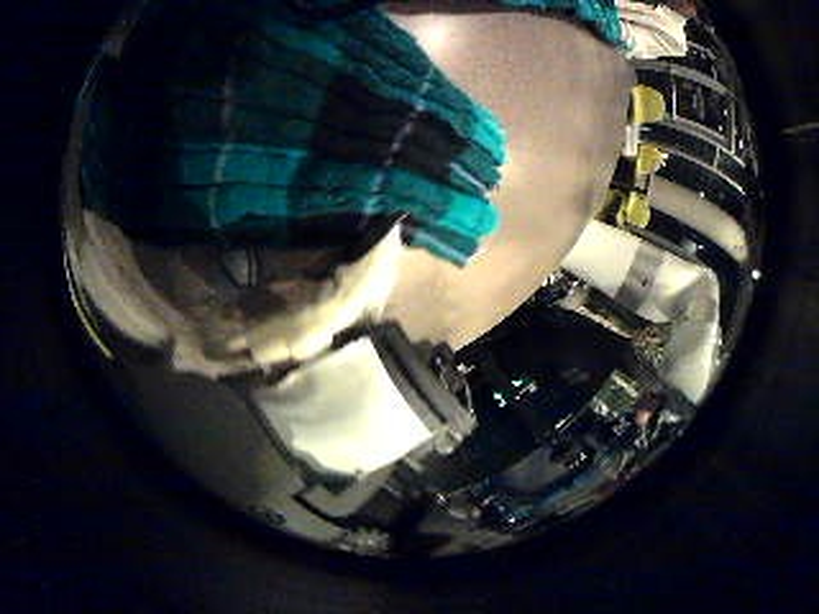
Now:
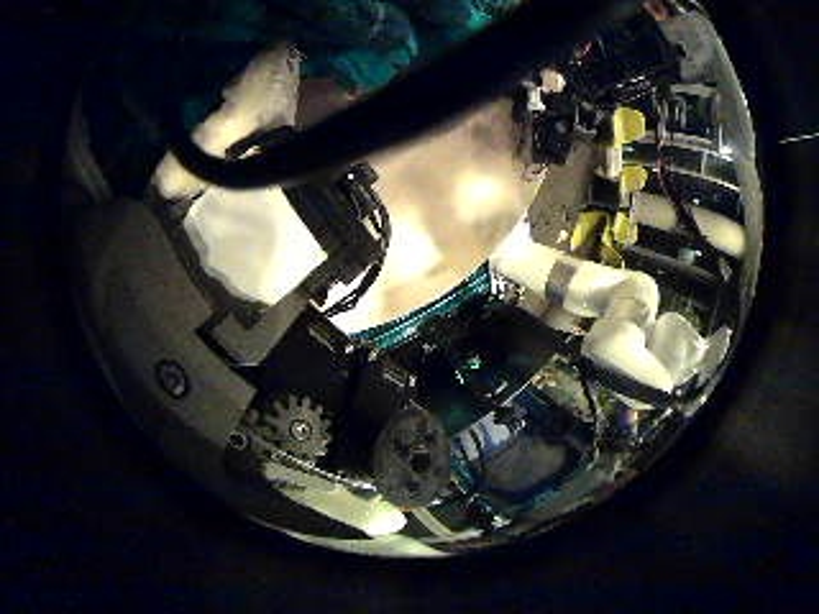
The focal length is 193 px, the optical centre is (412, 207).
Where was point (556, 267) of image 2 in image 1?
[637, 260]
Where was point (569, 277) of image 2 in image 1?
[653, 274]
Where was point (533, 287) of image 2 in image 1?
[606, 287]
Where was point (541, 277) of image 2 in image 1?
[619, 275]
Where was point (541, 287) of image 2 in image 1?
[617, 288]
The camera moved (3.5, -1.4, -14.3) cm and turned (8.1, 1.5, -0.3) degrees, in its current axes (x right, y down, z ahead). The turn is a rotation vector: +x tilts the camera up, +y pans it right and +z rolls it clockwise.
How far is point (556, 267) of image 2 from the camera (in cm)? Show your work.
Match in image 1: (637, 260)
Lens distortion: too large to triangulate
Depth by eye: about 27.8 cm
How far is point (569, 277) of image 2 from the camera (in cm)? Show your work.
Match in image 1: (653, 274)
Lens distortion: too large to triangulate
Depth by eye: about 24.9 cm
